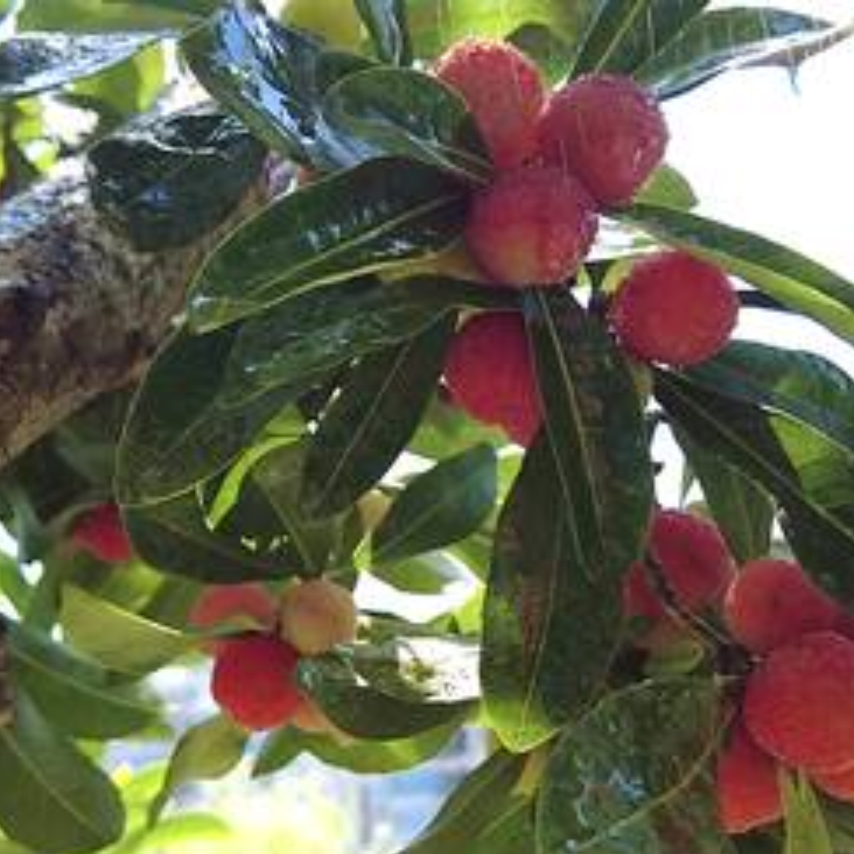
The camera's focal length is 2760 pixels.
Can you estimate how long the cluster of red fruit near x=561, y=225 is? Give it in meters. 0.061 m.
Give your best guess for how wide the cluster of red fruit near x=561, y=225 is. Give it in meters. 0.041 m.
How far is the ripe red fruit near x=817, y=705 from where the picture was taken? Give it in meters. 0.440 m.
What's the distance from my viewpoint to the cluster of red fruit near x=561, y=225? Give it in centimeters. 42.9 cm.
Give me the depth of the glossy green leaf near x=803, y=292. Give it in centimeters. 43.8 cm.
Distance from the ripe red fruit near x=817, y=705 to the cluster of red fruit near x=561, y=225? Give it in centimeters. 8.7 cm.
